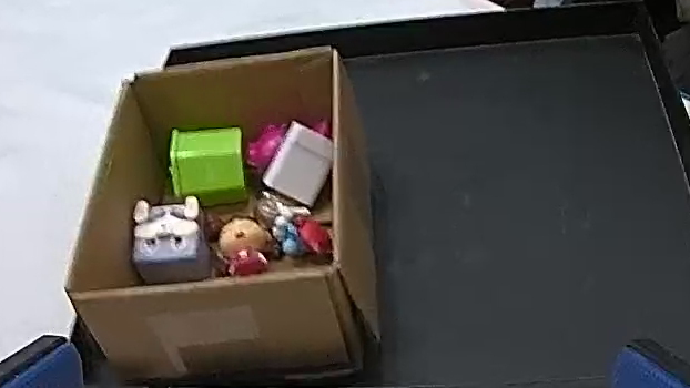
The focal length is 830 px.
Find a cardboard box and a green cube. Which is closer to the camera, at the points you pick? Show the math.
Cardboard box: at (305, 312), depth ≈ 41.6 cm
Green cube: at (206, 161), depth ≈ 54.5 cm
Depths: 41.6 < 54.5
Closer to the camera: cardboard box
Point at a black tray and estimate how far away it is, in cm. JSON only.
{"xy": [545, 216], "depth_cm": 53.4}
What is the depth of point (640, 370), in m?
0.110
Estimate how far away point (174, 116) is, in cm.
57.2
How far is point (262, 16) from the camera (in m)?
0.767
